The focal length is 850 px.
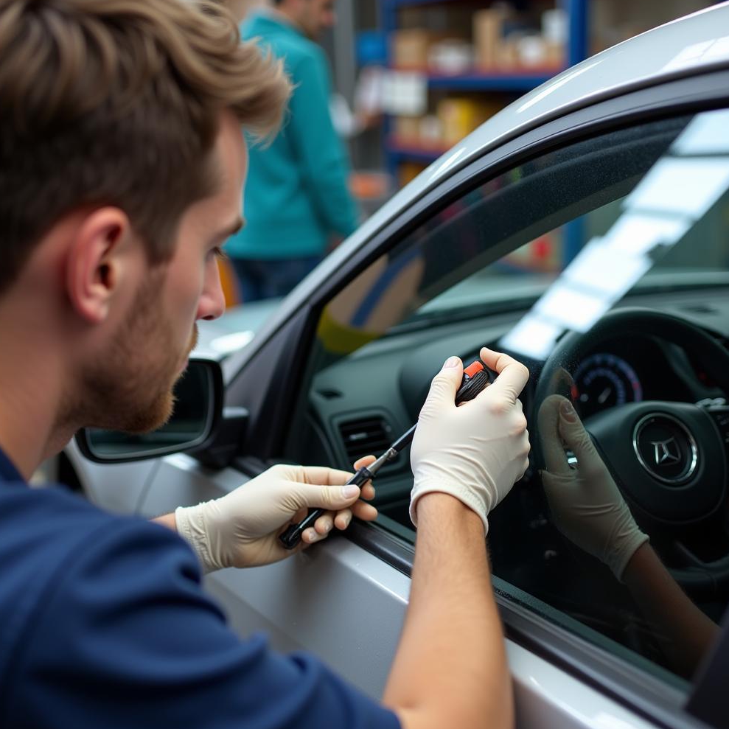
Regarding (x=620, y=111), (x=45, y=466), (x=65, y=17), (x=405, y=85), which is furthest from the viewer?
(x=405, y=85)

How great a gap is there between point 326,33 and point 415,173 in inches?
114

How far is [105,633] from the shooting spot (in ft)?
2.27

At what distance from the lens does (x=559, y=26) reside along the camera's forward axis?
4.36 metres

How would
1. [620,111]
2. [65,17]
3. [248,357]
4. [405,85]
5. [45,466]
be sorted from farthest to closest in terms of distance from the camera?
[405,85], [45,466], [248,357], [620,111], [65,17]

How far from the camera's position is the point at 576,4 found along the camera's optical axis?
407cm

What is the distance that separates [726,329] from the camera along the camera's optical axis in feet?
5.42

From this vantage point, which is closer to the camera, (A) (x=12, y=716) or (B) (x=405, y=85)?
(A) (x=12, y=716)

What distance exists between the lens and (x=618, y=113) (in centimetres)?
101

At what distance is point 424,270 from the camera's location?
1.50m

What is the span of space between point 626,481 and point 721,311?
808mm

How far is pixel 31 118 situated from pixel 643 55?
70 centimetres

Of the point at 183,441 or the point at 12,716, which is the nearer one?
the point at 12,716

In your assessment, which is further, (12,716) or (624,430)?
(624,430)

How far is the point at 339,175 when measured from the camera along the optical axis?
11.8ft

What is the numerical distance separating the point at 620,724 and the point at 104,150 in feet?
2.44

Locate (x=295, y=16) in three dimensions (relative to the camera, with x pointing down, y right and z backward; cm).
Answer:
(-151, -30, -368)

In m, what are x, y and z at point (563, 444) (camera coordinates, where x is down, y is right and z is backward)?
(0.11, 0.27, -1.14)

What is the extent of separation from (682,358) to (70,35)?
1.16m

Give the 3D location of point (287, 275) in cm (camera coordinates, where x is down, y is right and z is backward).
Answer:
(-40, -35, -385)

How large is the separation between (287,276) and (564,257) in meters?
1.61

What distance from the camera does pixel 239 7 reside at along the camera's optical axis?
28.1 feet

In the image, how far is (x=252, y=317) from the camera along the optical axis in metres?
2.59
